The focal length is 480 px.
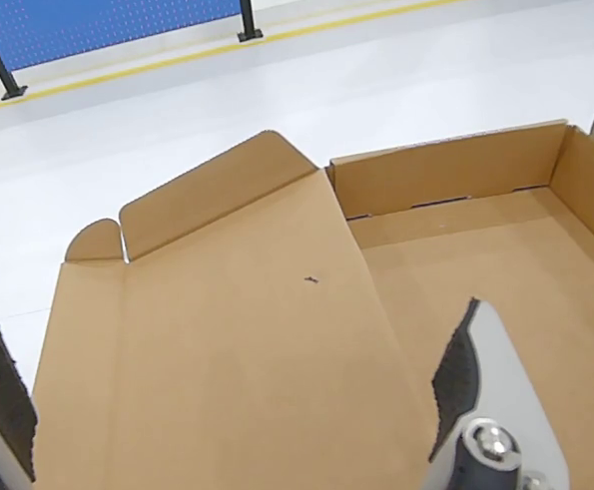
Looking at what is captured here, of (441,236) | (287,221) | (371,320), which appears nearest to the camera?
(371,320)

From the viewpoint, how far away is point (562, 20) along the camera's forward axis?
2431 mm

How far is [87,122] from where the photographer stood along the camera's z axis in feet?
7.00

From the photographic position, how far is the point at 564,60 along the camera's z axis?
213.6 cm

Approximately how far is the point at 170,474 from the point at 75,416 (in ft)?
0.29

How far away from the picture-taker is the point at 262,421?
27.0cm

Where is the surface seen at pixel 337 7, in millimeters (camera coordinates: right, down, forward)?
(225, -1335, 2832)

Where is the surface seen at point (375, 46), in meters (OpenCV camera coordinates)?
(0.368, -0.941, 2.415)

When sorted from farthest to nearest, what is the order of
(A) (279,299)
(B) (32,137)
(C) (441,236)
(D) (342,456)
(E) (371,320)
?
(B) (32,137)
(C) (441,236)
(A) (279,299)
(E) (371,320)
(D) (342,456)

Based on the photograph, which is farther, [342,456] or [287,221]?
[287,221]

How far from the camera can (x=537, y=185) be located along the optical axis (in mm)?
481

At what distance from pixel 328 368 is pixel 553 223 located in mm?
273

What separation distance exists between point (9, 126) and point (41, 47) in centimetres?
57.4

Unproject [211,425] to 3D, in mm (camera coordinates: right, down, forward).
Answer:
(-50, 109, 277)

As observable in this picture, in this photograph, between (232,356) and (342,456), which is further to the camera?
(232,356)

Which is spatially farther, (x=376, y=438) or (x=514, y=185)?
(x=514, y=185)

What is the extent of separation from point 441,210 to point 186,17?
2563 millimetres

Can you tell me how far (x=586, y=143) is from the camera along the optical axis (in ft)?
1.42

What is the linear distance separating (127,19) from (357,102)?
1.40 m

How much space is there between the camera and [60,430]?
29.2cm

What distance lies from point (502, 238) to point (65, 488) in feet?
1.28

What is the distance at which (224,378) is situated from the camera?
0.979ft

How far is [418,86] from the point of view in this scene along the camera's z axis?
2.08m
